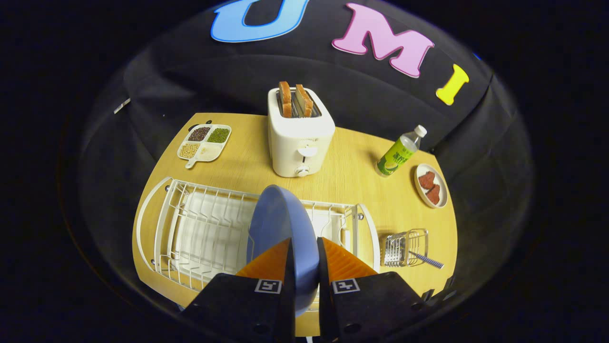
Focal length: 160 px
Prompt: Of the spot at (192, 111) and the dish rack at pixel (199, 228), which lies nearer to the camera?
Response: The dish rack at pixel (199, 228).

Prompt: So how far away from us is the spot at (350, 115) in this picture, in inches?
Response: ~22.1 in.

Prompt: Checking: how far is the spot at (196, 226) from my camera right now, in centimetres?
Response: ~25.8 cm.

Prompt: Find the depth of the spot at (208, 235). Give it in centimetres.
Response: ~25.7 cm.

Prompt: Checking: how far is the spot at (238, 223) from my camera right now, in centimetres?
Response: ~28.8 cm.

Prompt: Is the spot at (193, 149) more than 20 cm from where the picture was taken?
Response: Yes.

